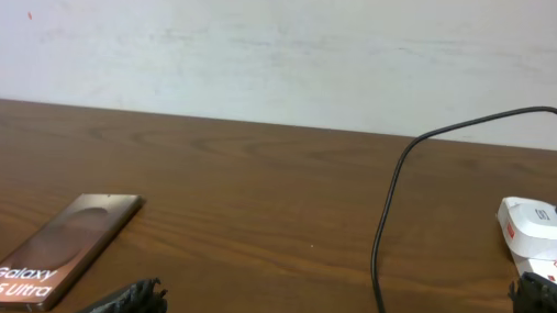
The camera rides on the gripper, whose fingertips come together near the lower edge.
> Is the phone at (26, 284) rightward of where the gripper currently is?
no
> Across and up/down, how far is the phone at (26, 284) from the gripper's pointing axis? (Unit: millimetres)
259 millimetres to the left, then 136 millimetres down
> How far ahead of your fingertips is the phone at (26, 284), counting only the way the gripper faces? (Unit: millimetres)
165 millimetres
